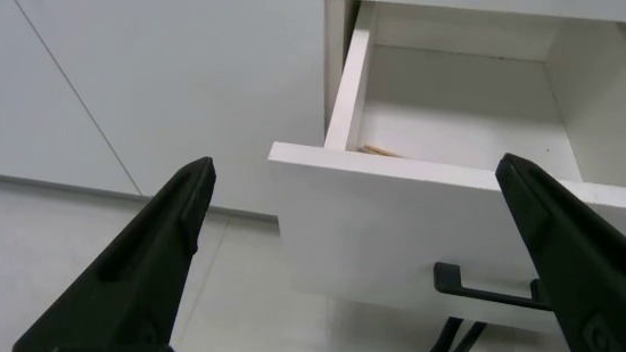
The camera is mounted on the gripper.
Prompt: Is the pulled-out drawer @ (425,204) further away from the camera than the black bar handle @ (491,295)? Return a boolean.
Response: false

